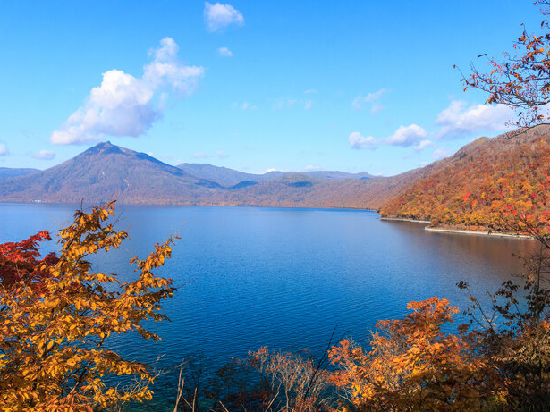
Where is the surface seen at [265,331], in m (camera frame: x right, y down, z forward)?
(-0.78, 9.55, 26.39)

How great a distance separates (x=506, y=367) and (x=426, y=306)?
819 cm

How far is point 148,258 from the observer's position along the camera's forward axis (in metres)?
7.11

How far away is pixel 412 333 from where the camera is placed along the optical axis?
16.0 m

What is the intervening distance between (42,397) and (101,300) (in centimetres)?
210

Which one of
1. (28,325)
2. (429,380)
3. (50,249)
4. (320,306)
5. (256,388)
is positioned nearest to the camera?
(429,380)

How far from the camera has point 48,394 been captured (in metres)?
5.99

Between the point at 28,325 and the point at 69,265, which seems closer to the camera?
the point at 69,265

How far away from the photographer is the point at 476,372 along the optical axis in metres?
7.92

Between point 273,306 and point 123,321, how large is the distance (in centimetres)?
2686

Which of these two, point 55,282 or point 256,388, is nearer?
point 55,282

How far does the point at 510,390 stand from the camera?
20.4ft

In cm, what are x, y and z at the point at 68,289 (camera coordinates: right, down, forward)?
(-439, 177, 721)

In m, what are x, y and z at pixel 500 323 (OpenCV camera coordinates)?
(17.46, 9.18, 27.56)

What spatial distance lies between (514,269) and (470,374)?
53350 millimetres

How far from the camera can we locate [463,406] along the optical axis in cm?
584

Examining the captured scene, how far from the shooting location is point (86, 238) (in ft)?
22.2

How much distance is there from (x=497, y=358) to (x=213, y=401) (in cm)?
1349

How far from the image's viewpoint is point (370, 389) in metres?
11.8

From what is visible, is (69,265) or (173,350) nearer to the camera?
(69,265)

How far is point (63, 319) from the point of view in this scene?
6043 mm

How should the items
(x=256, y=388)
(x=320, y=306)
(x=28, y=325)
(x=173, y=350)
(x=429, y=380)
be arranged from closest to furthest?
(x=429, y=380), (x=28, y=325), (x=256, y=388), (x=173, y=350), (x=320, y=306)

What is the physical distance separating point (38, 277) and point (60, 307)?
1143 cm
